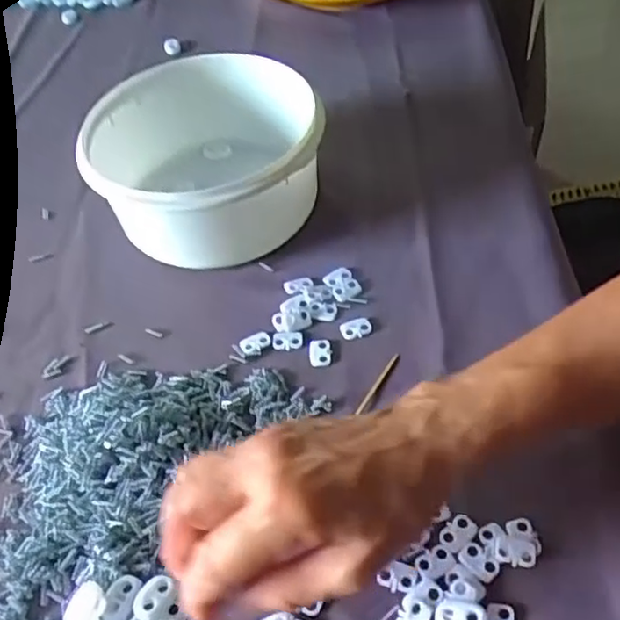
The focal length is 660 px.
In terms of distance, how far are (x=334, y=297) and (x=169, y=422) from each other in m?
0.13

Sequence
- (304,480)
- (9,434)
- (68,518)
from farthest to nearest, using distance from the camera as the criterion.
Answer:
(9,434), (68,518), (304,480)

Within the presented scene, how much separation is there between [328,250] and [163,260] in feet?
0.37

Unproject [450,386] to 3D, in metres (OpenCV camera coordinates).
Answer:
(0.061, 0.033, 0.285)

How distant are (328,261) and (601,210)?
0.49 m

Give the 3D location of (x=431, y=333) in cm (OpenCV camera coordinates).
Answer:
(7.4, 1.4, 40.0)

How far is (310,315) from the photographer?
41.5cm

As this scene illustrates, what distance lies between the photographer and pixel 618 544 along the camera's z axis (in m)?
0.32

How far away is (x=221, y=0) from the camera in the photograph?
67.4cm

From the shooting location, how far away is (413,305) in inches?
16.28

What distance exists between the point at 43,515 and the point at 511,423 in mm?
238

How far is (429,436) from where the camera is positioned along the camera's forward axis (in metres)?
0.26

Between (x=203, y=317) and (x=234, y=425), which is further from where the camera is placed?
(x=203, y=317)

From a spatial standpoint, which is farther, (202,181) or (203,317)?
(202,181)

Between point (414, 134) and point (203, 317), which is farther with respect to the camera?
point (414, 134)

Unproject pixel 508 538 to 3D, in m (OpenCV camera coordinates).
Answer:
(0.095, 0.110, 0.317)

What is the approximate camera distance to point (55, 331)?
42.4 centimetres

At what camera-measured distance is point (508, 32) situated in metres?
1.04

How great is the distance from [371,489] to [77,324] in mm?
253

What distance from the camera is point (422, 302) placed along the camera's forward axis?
414mm

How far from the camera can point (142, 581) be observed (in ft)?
1.04

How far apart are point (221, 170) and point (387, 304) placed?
18.7 cm

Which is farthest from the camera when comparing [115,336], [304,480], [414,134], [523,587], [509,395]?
[414,134]
